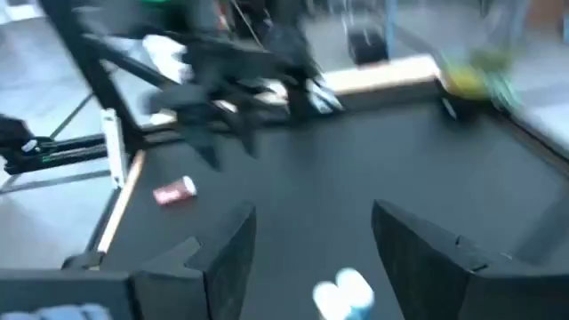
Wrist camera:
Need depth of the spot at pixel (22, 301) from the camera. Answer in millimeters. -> 35
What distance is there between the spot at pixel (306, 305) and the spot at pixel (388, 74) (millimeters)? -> 563
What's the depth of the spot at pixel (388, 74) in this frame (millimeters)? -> 685
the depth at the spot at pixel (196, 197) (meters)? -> 0.483
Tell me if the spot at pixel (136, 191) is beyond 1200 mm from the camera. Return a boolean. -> False
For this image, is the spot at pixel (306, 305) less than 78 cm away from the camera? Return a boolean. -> True
